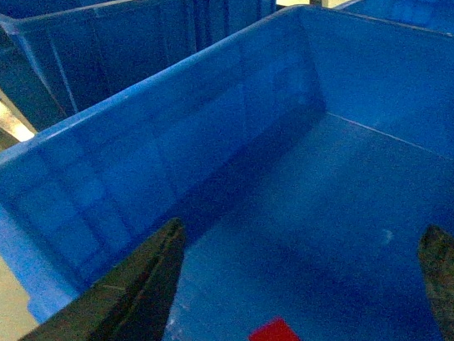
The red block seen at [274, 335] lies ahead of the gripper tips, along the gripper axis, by 0.098 m.
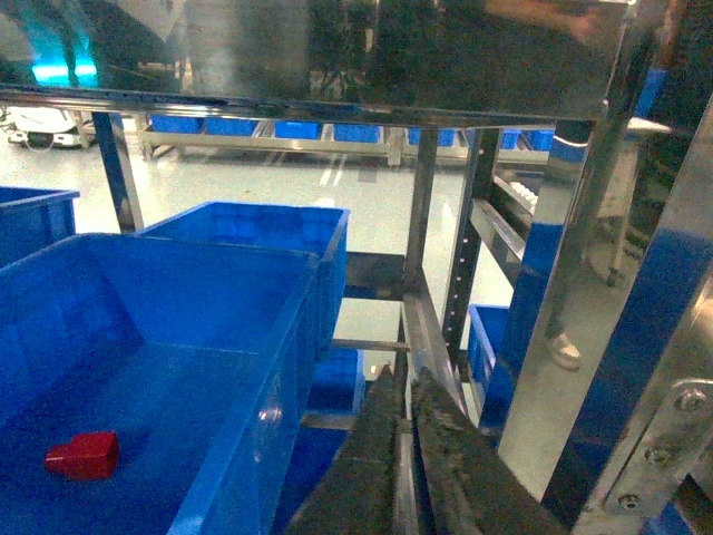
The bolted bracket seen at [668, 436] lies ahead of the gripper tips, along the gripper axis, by 0.111 m.
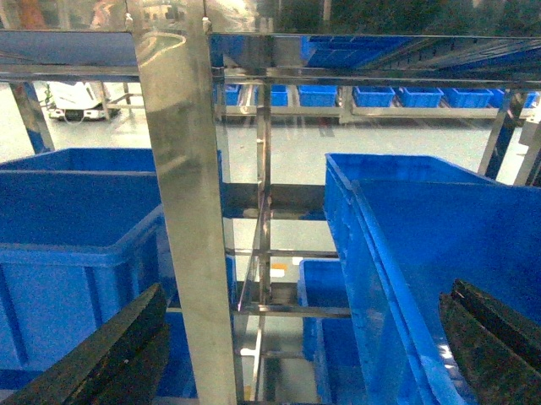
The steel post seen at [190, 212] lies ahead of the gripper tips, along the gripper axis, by 0.109 m.
